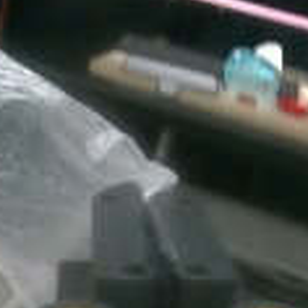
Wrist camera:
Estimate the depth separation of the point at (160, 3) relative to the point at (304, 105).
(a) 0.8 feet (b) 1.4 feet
b
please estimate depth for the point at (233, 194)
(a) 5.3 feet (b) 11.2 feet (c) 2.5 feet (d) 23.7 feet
a
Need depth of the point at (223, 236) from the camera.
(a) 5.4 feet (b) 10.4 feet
a
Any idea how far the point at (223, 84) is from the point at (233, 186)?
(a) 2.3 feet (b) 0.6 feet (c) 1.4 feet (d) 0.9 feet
c
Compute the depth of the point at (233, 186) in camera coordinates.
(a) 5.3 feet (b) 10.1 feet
a
